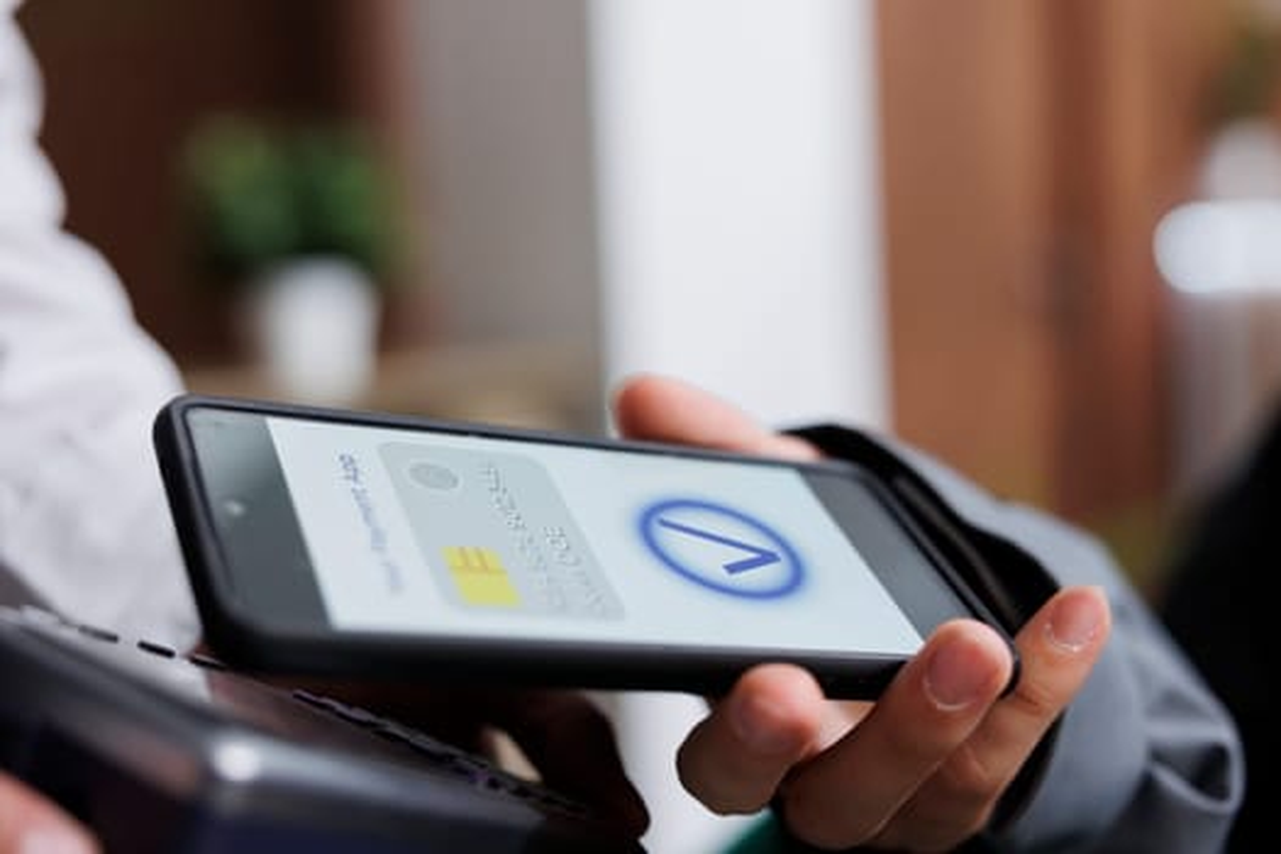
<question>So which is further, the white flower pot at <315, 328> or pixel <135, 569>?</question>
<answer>Looks like the white flower pot at <315, 328>.</answer>
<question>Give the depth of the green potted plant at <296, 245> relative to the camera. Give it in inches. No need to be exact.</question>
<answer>88 inches from the camera.</answer>
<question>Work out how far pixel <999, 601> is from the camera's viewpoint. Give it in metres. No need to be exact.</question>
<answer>The camera is 1.01 metres from pixel <999, 601>.</answer>
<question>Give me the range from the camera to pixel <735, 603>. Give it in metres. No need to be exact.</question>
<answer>The depth is 0.95 metres.</answer>
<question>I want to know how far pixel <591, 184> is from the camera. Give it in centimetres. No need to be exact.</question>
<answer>About 236 centimetres from the camera.</answer>
